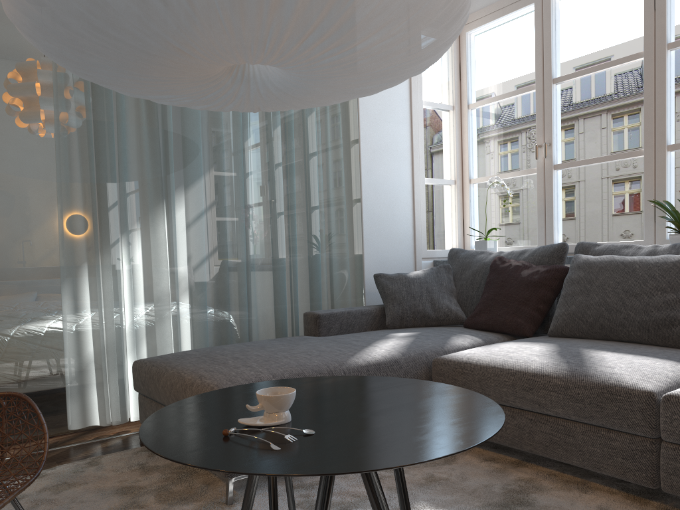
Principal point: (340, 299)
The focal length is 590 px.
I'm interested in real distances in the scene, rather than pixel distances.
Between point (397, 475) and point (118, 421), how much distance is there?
1982mm

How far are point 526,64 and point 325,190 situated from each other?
2877 cm

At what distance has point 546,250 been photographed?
3.11 meters

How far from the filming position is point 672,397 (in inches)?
68.5

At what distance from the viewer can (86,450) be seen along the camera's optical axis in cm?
271

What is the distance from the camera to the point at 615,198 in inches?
2292

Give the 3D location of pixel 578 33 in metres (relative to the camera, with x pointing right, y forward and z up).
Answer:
(10.91, 26.85, 12.14)

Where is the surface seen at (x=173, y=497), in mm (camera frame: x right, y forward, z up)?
(-595, 2102, -711)

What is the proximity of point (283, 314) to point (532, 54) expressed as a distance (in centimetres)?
2926

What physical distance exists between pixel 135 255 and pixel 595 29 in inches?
1145

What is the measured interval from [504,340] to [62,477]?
6.77 feet

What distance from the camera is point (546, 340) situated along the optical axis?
265cm

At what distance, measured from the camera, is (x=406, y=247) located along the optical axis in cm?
401

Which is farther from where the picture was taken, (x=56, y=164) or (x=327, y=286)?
(x=327, y=286)

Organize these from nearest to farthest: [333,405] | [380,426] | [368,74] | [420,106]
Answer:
1. [380,426]
2. [333,405]
3. [368,74]
4. [420,106]

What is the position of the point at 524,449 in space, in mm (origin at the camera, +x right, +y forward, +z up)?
(685, 2174, -556)

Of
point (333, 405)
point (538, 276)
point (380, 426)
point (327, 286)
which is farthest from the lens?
point (327, 286)

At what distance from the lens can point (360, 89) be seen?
7.11ft

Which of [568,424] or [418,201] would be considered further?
[418,201]

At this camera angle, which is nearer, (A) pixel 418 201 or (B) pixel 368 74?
(B) pixel 368 74

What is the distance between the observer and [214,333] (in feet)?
10.5

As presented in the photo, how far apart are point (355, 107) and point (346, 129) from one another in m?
0.16

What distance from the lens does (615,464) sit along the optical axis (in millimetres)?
1882
